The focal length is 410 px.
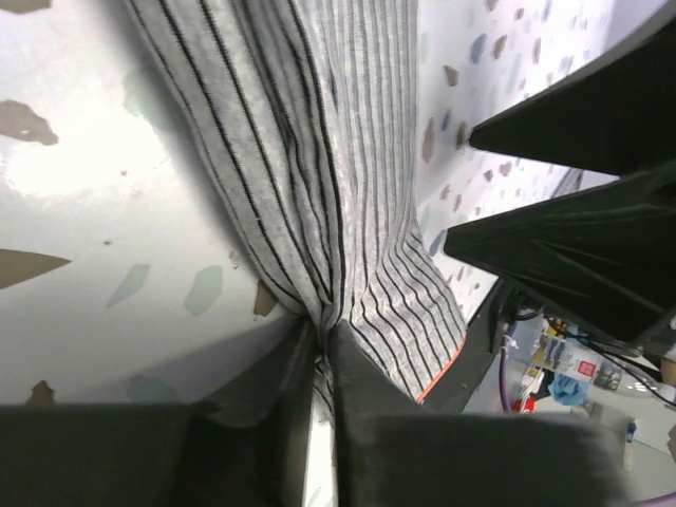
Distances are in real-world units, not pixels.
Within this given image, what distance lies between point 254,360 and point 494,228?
103mm

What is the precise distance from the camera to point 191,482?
5.1 centimetres

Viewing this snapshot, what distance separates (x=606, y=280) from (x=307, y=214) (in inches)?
4.32

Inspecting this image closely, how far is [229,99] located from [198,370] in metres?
0.073

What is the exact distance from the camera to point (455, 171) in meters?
0.229

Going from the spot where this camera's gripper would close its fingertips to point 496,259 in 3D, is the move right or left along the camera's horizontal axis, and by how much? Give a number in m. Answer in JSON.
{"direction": "right", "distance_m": 0.069}

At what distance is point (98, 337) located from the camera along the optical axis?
8.9 centimetres

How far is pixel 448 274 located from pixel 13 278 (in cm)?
23.6

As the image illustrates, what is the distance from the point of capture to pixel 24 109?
0.067m

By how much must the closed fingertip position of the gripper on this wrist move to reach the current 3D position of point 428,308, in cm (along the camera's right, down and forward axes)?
(4.5, -0.2, 3.2)

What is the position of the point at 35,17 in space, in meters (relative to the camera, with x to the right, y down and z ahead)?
(-0.049, -0.038, 0.065)

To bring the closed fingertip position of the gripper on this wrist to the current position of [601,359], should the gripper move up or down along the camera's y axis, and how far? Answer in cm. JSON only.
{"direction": "down", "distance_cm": 17.6}

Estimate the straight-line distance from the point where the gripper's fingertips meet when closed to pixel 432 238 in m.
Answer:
0.105

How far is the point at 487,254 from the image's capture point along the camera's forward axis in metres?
0.165

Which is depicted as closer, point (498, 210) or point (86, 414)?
point (86, 414)

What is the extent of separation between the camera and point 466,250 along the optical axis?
16.9cm

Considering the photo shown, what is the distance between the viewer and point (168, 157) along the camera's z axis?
0.294 ft

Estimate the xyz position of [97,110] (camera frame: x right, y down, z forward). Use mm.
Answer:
(-46, -27, 75)

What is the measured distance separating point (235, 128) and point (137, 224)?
0.098ft

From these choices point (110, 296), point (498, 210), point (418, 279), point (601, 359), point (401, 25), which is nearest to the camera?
point (110, 296)

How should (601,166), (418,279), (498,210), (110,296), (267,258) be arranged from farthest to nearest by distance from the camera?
(498,210) > (601,166) > (418,279) > (267,258) > (110,296)

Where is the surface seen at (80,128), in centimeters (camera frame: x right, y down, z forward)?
(-4.8, -2.3, 7.4)

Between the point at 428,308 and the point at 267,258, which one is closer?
the point at 267,258

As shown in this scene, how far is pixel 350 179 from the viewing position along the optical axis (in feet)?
0.411

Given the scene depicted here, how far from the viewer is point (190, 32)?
79 millimetres

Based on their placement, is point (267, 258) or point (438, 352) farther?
point (438, 352)

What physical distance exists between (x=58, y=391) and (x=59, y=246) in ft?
0.104
